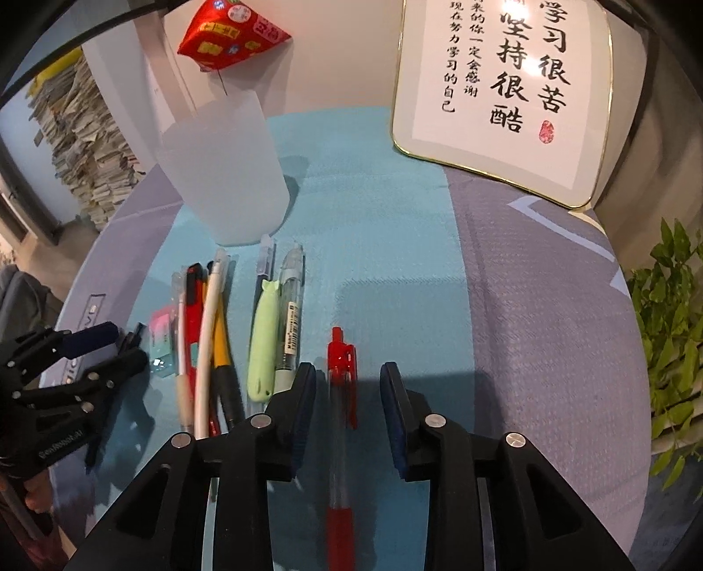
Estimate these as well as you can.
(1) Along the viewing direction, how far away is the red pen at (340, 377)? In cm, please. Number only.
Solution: 12.7
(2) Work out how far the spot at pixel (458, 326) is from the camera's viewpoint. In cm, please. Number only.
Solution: 13.7
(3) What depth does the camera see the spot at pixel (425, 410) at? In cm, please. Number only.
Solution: 8.2
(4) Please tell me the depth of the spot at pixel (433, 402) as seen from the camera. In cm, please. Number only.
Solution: 11.9
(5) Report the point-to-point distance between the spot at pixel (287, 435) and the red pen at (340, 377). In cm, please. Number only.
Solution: 5.7
